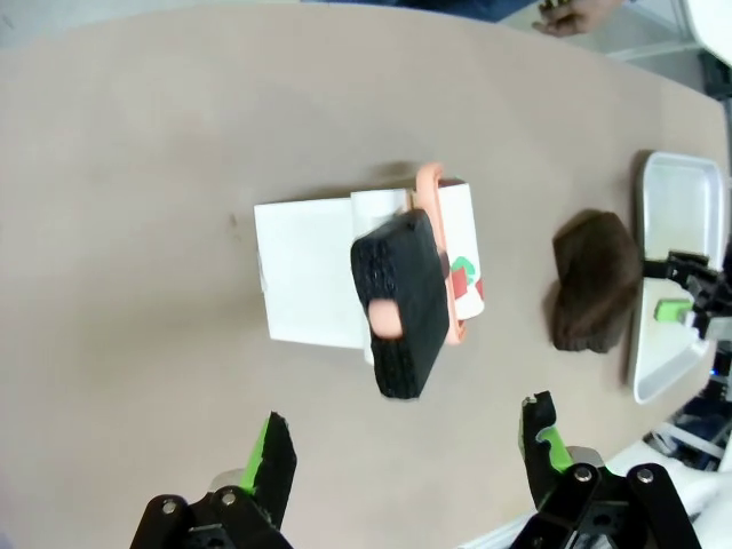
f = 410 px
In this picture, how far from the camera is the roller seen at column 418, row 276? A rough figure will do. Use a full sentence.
From the lens, the roller seen at column 418, row 276 is about 0.20 meters away.
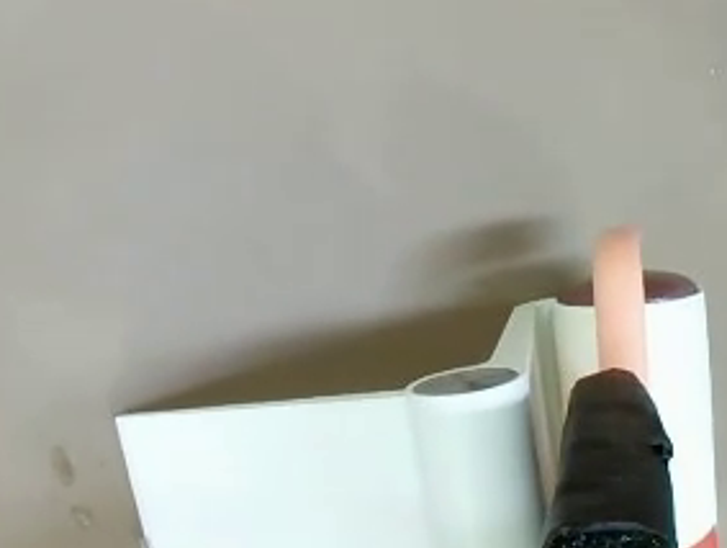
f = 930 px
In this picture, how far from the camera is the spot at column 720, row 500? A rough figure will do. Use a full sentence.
From the lens, the spot at column 720, row 500 is about 0.33 meters away.
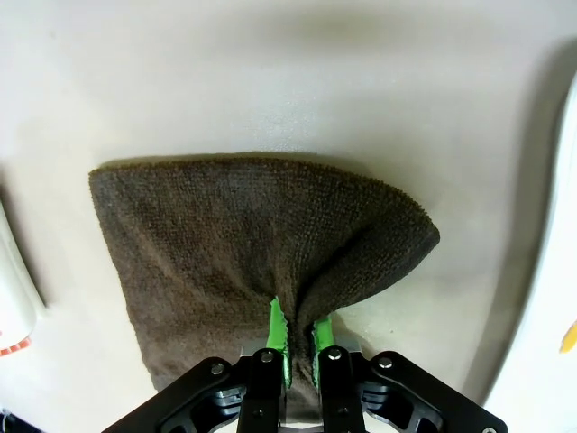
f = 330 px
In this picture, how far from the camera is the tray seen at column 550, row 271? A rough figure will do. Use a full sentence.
From the lens, the tray seen at column 550, row 271 is about 0.13 meters away.
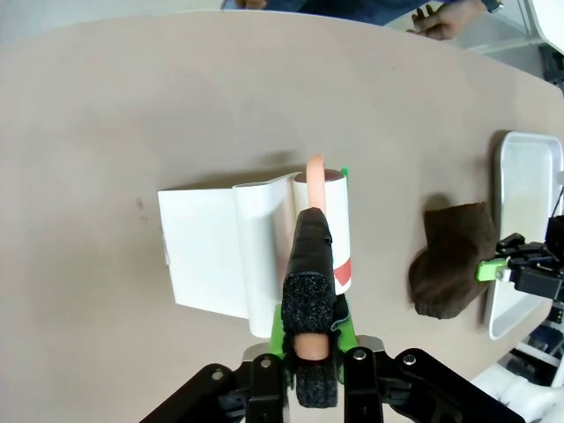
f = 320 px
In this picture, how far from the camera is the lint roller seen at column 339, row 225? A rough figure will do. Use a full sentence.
From the lens, the lint roller seen at column 339, row 225 is about 0.22 meters away.
